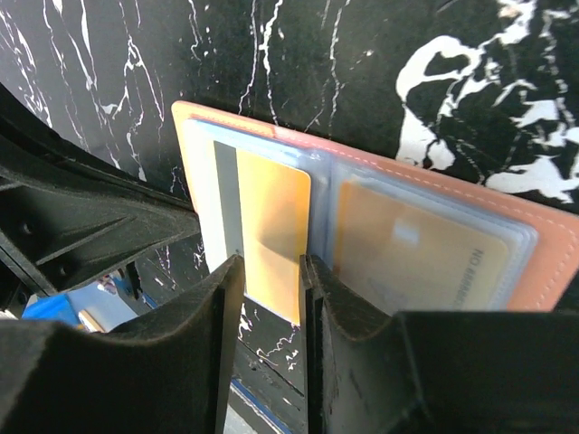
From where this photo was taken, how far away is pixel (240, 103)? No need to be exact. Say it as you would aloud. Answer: one hundred forty-five millimetres
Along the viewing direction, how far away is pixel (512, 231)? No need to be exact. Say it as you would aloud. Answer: ninety-four millimetres
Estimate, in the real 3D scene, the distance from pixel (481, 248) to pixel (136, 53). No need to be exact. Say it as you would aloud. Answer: one hundred seventy-six millimetres
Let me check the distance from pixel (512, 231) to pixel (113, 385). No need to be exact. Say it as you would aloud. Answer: ninety-eight millimetres
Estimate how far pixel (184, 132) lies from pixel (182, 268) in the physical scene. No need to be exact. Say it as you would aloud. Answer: one hundred thirty-one millimetres
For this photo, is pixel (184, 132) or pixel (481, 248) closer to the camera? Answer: pixel (481, 248)
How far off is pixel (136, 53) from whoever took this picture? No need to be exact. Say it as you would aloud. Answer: one hundred seventy-five millimetres
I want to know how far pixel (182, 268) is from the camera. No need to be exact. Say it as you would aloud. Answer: two hundred sixty-three millimetres
